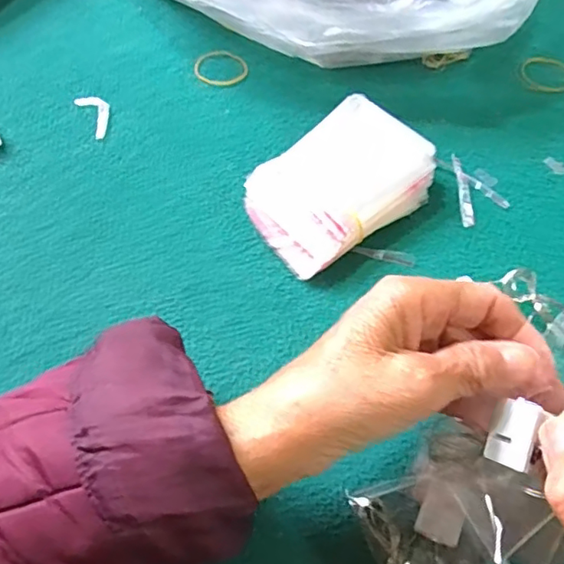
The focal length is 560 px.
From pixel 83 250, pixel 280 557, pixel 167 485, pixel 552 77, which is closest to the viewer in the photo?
pixel 167 485

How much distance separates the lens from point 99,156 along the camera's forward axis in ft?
1.360

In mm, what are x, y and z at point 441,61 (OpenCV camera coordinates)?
(132, -183, 466)

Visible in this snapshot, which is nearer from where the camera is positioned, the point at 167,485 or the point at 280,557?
the point at 167,485

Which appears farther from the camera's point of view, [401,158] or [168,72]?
[168,72]

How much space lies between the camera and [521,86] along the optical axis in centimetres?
45.4

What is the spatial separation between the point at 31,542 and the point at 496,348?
196 mm

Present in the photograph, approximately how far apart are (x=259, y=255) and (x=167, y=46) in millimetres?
239

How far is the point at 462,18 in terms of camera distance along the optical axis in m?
0.399

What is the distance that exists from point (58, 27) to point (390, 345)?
45.5 centimetres

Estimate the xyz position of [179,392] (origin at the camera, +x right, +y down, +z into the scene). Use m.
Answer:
(-0.039, 0.042, 0.214)

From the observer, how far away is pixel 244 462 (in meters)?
0.210

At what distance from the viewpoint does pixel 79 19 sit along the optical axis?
0.516m

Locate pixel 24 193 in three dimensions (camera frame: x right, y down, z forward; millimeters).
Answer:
(-181, -62, 394)

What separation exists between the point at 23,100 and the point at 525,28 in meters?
0.425

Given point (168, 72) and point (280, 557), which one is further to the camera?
point (168, 72)

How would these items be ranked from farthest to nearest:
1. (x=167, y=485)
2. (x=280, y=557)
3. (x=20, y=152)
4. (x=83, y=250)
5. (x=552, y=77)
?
(x=552, y=77) → (x=20, y=152) → (x=83, y=250) → (x=280, y=557) → (x=167, y=485)

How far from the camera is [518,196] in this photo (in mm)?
388

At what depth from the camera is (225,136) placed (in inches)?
16.67

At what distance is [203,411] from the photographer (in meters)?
0.210

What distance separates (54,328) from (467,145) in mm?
312

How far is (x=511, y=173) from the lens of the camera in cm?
39.9

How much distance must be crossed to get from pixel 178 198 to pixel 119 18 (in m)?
0.232
